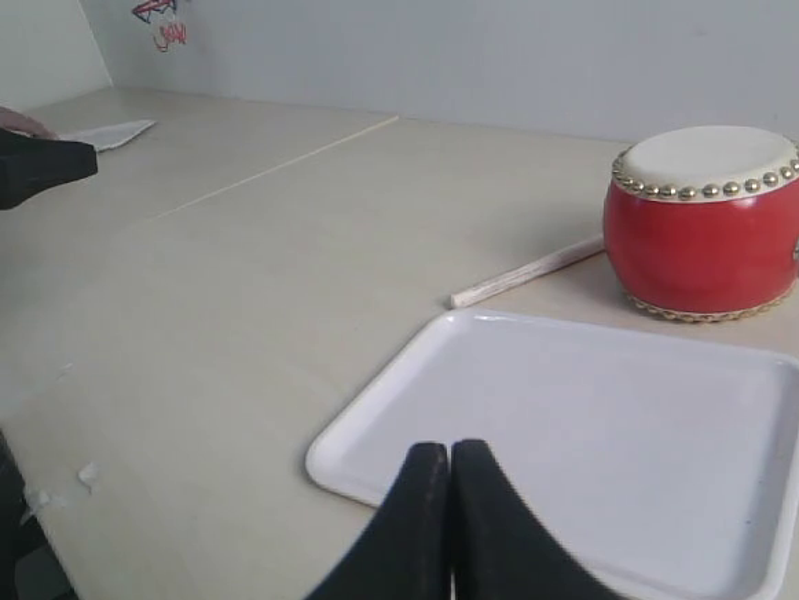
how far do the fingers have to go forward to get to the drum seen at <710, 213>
For the fingertips to be even with the drum seen at <710, 213>, the arm must advance 31.8 cm.

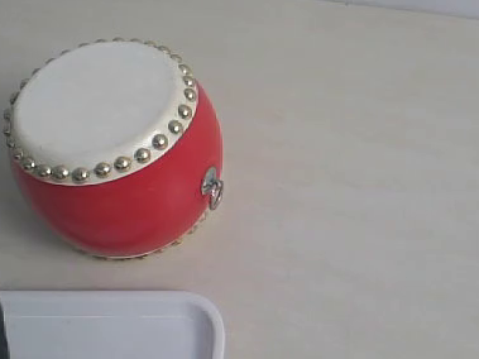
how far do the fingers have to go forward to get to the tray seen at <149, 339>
For the fingertips to be even with the tray seen at <149, 339>, the arm must advance 22.7 cm.

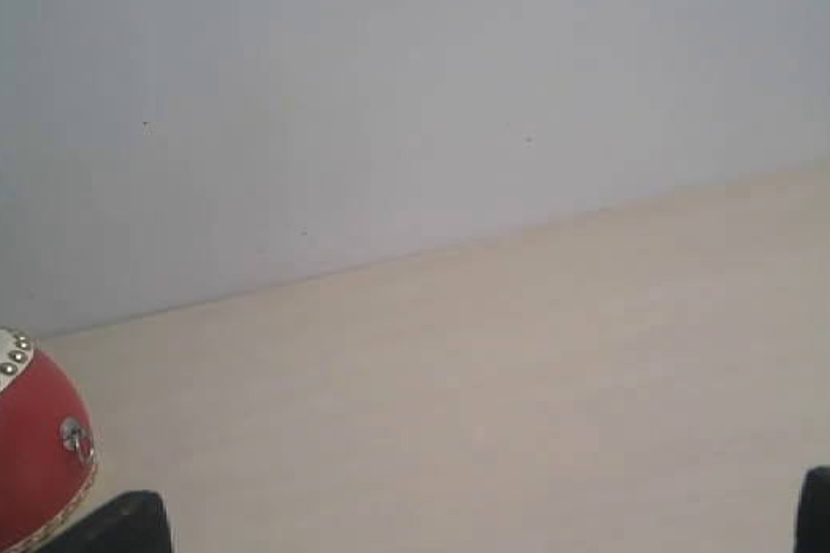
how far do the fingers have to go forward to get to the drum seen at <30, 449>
For the fingertips to be even with the drum seen at <30, 449>, the arm must advance 28.7 cm.

